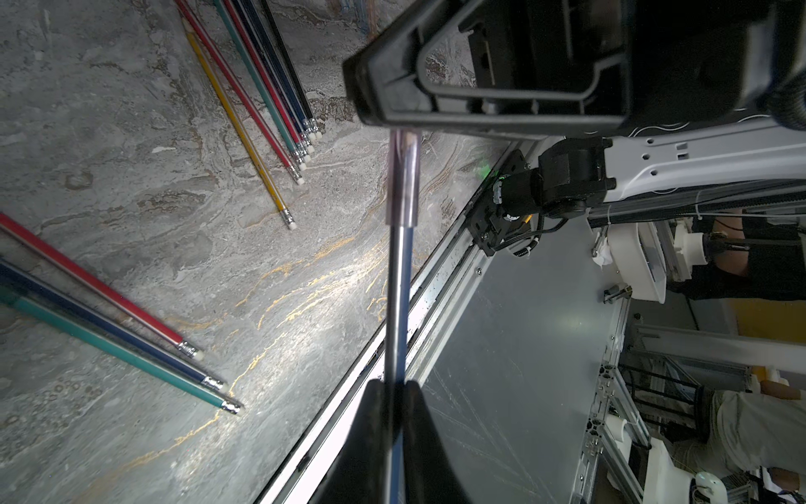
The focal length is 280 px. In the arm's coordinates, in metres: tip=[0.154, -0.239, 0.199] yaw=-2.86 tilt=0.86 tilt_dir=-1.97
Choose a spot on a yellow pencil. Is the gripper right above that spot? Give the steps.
Yellow pencil: at (189, 28)
Going straight down, the gripper lands at: (269, 330)
Error right in the picture ≈ -0.078 m
Error up in the picture ≈ 0.232 m
Picture right, in the arm's axes = (cos(yaw), sin(yaw)) = (cos(-2.86), sin(-2.86)) = (-0.961, -0.278)
Picture up, in the arm's axes = (-sin(yaw), cos(yaw)) = (0.278, -0.961)
Move = error right * picture right + error up * picture up = -0.078 * (-0.961, -0.278) + 0.232 * (0.278, -0.961) = (0.139, -0.201) m
Goal = tip + move = (0.154, -0.239) + (0.139, -0.201) = (0.293, -0.440) m
Length of the move = sqrt(0.139^2 + (-0.201)^2) = 0.244 m
Lined up (within 0.02 m)? 0.244 >= 0.02, so no
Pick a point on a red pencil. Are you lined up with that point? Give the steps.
Red pencil: at (174, 338)
Going straight down, the gripper lands at: (269, 330)
Error right in the picture ≈ -0.065 m
Error up in the picture ≈ 0.000 m
Picture right, in the arm's axes = (cos(yaw), sin(yaw)) = (cos(-2.86), sin(-2.86)) = (-0.961, -0.278)
Picture up, in the arm's axes = (-sin(yaw), cos(yaw)) = (0.278, -0.961)
Move = error right * picture right + error up * picture up = -0.065 * (-0.961, -0.278) + 0.000 * (0.278, -0.961) = (0.062, 0.018) m
Goal = tip + move = (0.154, -0.239) + (0.062, 0.018) = (0.216, -0.221) m
Length of the move = sqrt(0.062^2 + 0.018^2) = 0.065 m
Lined up (within 0.02 m)? 0.065 >= 0.02, so no
